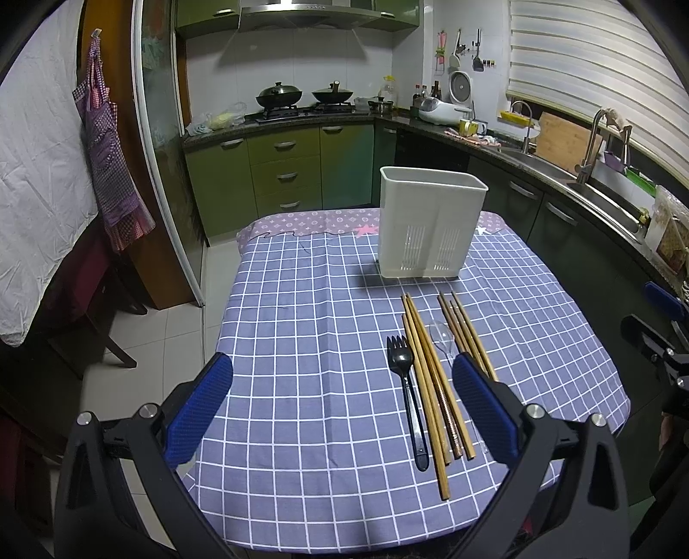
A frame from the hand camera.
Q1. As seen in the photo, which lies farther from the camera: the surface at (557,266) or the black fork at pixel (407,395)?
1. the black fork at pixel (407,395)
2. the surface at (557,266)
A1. 2

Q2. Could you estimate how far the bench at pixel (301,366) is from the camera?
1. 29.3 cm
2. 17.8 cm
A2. 1

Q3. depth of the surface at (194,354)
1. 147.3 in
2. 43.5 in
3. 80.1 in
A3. 2

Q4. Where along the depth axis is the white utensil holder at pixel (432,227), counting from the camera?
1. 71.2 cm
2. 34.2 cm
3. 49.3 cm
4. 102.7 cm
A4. 2

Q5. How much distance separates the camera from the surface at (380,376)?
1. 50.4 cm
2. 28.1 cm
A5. 2

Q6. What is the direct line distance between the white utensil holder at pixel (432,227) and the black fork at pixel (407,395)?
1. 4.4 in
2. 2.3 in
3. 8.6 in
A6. 3

